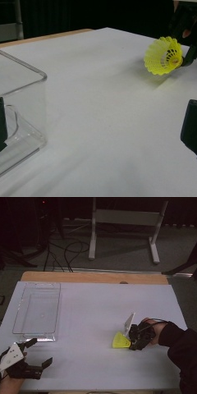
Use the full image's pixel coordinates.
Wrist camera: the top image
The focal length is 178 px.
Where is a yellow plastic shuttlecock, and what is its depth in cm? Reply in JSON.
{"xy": [163, 56], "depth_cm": 30.6}
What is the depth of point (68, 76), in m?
0.323
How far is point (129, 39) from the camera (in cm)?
57.4
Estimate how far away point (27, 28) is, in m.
1.505
